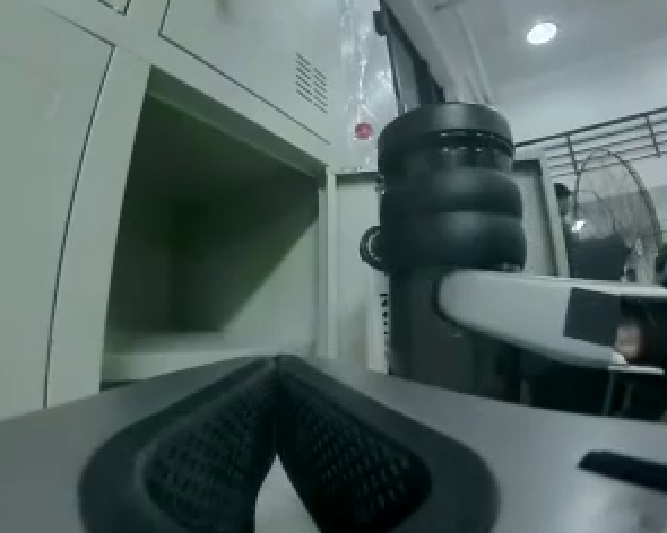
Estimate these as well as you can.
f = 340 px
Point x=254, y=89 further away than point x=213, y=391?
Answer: Yep
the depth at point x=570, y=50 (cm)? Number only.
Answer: 495.1
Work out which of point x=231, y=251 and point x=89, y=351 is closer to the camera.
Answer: point x=89, y=351
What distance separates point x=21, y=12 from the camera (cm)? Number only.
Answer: 11.1
